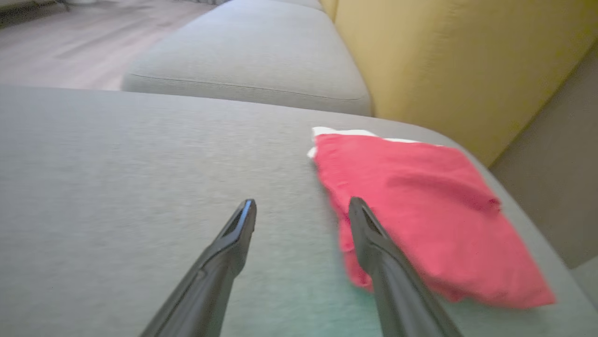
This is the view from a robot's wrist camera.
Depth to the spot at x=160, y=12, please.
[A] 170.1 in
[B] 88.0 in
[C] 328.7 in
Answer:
B
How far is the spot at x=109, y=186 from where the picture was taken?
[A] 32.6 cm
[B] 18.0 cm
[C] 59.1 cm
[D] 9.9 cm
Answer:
B
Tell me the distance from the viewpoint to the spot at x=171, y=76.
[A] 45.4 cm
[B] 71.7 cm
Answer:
A
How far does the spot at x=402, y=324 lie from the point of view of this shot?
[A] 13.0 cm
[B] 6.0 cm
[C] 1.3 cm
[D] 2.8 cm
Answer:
B
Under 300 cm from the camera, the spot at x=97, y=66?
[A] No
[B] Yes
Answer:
B
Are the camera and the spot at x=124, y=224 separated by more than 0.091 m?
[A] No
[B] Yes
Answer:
B
